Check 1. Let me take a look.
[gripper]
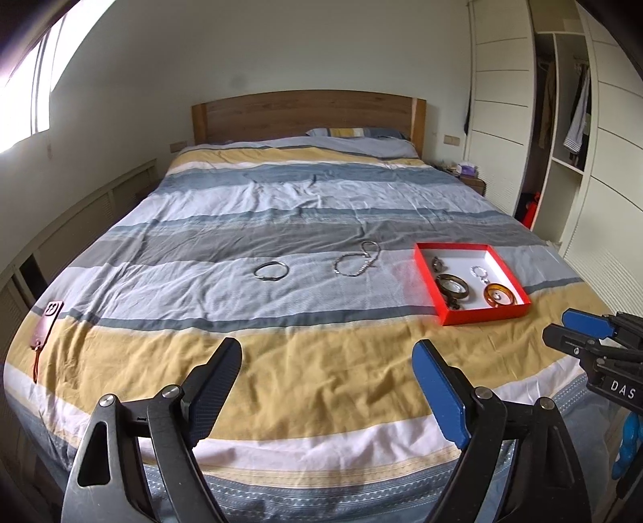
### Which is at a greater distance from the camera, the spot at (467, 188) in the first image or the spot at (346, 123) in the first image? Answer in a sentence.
Between the spot at (346, 123) in the first image and the spot at (467, 188) in the first image, the one that lies farther from the camera is the spot at (346, 123) in the first image.

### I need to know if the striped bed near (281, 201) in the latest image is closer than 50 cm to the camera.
Nope

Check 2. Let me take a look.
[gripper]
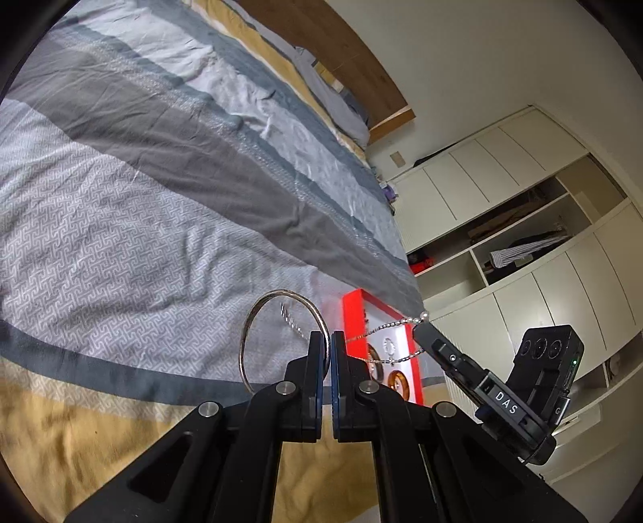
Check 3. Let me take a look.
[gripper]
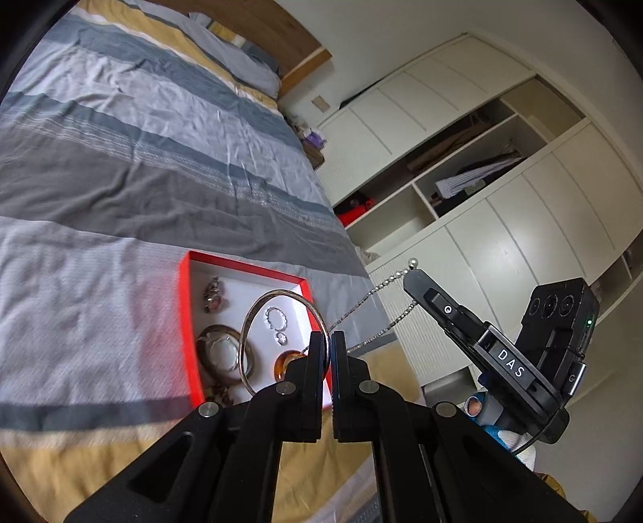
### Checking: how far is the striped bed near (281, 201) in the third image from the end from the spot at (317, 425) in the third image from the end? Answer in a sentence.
Measured in 3D, the distance from the striped bed near (281, 201) in the third image from the end to the spot at (317, 425) in the third image from the end is 70.4 cm.

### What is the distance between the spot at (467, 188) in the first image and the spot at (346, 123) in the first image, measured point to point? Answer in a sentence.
A string stretched from the spot at (467, 188) in the first image to the spot at (346, 123) in the first image would measure 109.3 cm.

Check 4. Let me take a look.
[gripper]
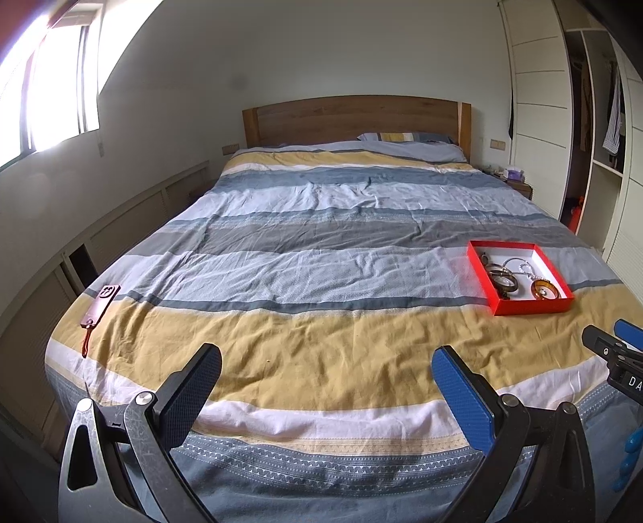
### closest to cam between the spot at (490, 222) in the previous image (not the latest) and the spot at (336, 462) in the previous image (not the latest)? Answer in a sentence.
Measured from the camera, the closer of the spot at (490, 222) in the previous image (not the latest) and the spot at (336, 462) in the previous image (not the latest) is the spot at (336, 462) in the previous image (not the latest).

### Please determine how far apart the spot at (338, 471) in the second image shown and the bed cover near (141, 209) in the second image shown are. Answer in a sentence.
The direct distance between the spot at (338, 471) in the second image shown and the bed cover near (141, 209) in the second image shown works out to 35.0 cm.

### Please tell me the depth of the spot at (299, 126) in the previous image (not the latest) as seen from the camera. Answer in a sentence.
The depth of the spot at (299, 126) in the previous image (not the latest) is 169.6 cm.

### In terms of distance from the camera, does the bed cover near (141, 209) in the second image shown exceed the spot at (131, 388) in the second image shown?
Yep

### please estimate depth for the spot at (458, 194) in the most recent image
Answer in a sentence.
Measured from the camera, the spot at (458, 194) in the most recent image is 88.7 cm away.

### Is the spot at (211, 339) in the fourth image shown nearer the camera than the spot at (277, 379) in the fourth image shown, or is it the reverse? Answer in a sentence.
Of the spot at (211, 339) in the fourth image shown and the spot at (277, 379) in the fourth image shown, nearest the camera position is the spot at (277, 379) in the fourth image shown.

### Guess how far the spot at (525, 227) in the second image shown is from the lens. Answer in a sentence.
Along the camera's viewing axis, the spot at (525, 227) in the second image shown is 133.0 cm out.

